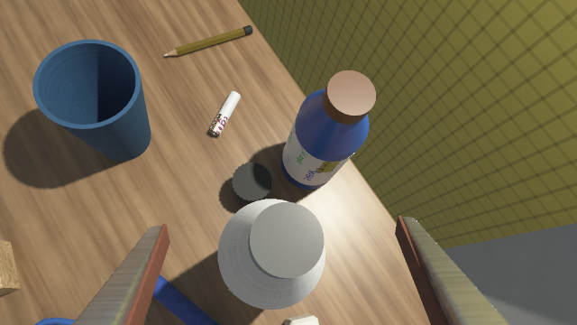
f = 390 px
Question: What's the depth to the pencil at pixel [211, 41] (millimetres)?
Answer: Around 374 millimetres.

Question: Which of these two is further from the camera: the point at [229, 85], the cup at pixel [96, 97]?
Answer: The point at [229, 85].

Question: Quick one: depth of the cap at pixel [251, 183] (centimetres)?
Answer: Around 31.5 centimetres.

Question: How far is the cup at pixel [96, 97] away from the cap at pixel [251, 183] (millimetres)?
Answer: Around 141 millimetres.

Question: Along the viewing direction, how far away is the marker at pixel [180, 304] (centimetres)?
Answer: Around 29.2 centimetres.

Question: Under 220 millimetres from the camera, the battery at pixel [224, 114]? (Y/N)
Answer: N.

